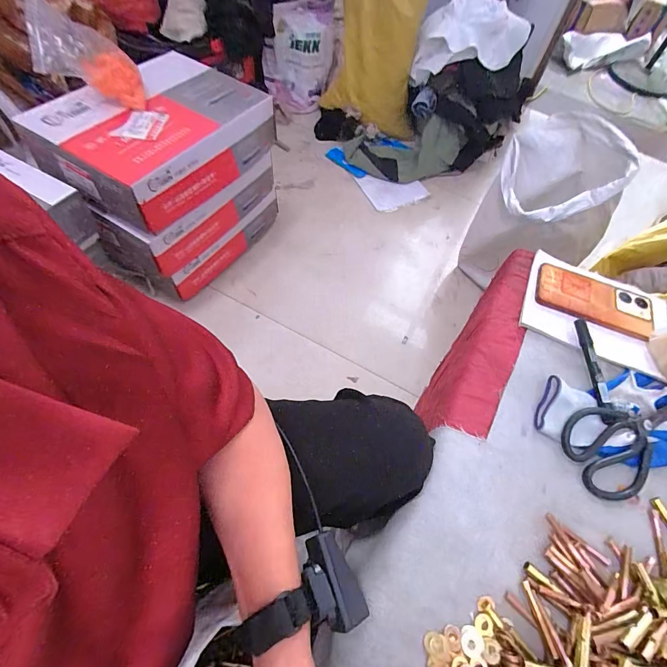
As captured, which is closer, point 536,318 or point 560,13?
point 536,318

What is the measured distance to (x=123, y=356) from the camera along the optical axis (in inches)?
7.90

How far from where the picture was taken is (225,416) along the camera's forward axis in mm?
315

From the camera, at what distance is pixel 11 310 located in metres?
0.161

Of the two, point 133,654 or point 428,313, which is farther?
point 428,313

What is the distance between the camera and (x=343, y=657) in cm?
31.9

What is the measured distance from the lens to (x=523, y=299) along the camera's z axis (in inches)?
19.96

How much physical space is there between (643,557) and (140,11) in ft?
4.246

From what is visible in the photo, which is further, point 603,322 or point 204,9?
point 204,9

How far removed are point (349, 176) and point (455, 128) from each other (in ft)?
1.325

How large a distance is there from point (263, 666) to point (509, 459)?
0.974ft

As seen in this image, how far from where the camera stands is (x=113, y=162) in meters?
0.648

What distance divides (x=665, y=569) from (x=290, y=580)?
14.61 inches

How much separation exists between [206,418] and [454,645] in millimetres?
296

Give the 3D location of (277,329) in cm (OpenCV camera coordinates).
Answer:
(-14.0, -1.1, 97.4)

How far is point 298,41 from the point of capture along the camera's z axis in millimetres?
1080

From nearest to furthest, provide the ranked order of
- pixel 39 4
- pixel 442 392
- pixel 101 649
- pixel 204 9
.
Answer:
1. pixel 101 649
2. pixel 442 392
3. pixel 39 4
4. pixel 204 9

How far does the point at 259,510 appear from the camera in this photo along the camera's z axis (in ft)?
0.988

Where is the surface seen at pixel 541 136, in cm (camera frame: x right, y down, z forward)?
(46.6, -43.9, 79.6)

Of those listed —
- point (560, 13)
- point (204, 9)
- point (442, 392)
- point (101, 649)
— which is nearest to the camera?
point (101, 649)

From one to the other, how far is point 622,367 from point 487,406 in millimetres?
200

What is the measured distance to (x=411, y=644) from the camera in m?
0.324

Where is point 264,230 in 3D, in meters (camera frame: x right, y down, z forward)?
(-0.193, -0.298, 1.087)
